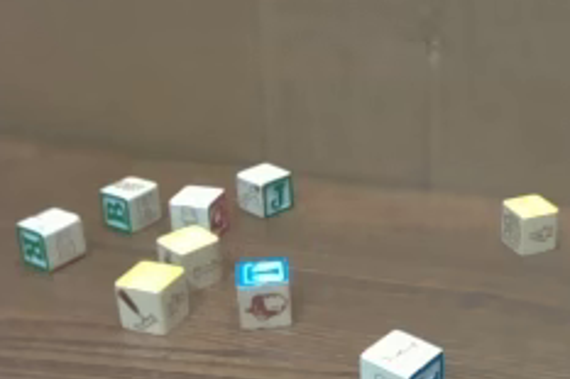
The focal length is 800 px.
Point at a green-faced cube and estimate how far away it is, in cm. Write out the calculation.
Position in the image: (50, 231)
Endpoints: (20, 253), (80, 227)
Span in pixels = sqrt((80 - 20)^2 + (253 - 227)^2) = 65 px
Actual span ≈ 4.3 cm
Depth = focal length * actual span / span in pixels = 800 * 4.3 / 65 = 52.9 cm
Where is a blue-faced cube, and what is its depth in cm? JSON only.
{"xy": [402, 363], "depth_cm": 38.9}
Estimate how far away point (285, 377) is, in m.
0.425
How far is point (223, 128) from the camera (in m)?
0.702
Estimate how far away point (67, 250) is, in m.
0.537
